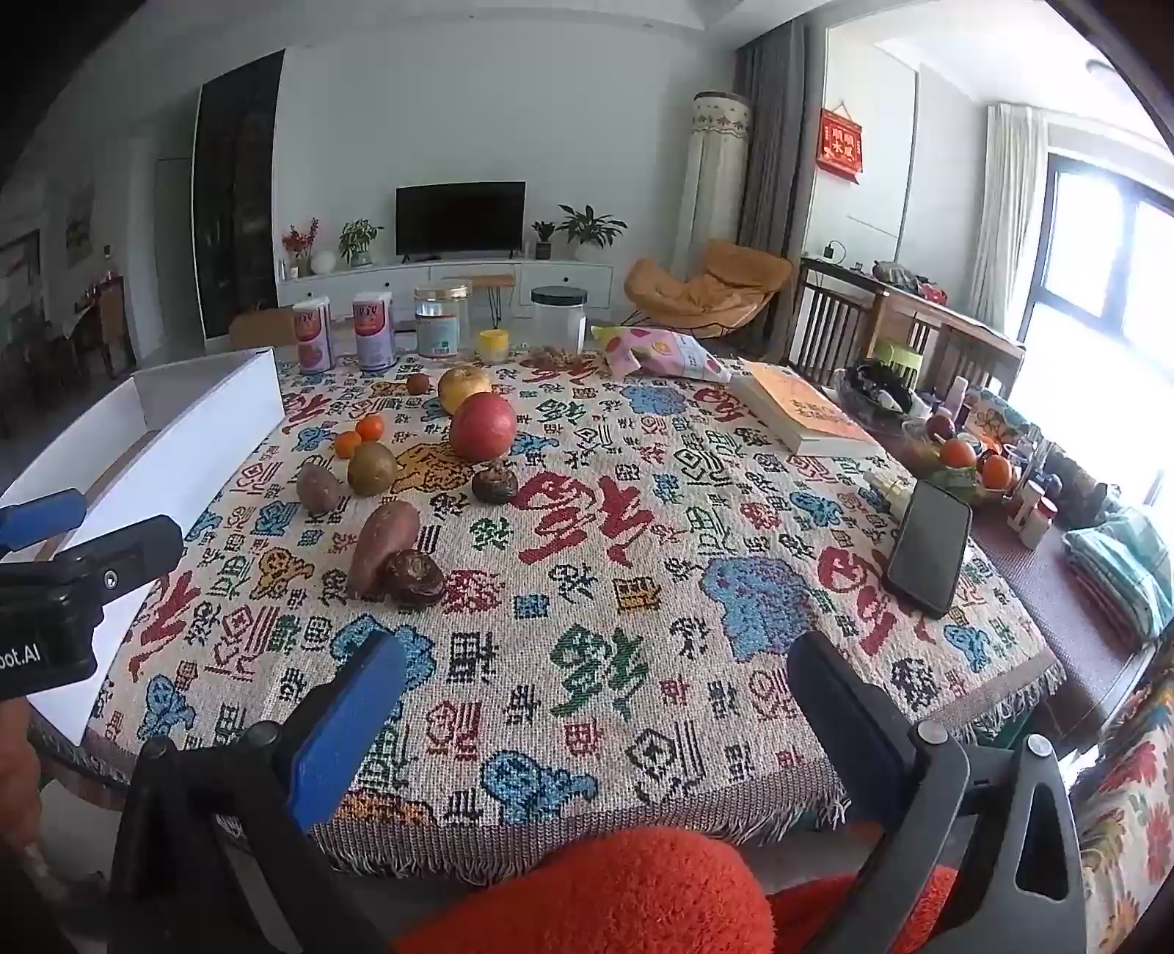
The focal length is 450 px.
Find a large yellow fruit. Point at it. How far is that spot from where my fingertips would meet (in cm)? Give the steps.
Where the fingertips would meet: at (597, 629), depth ≈ 12.9 cm
Large yellow fruit: at (458, 382), depth ≈ 49.4 cm
Ahead = object depth - fingertip depth = 49.4 - 12.9 = 36.5 cm
Right of the fingertips ≈ -15.7 cm
Down from the fingertips ≈ -17.7 cm
Distance = √(ahead² + right² + down²) = √(36.5² + (-15.7)² + (-17.7)²) = 43.5 cm
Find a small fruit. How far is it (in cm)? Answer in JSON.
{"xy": [340, 448], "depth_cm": 42.4}
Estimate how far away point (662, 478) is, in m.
0.448
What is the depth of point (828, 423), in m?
0.538
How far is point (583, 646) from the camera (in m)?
0.280
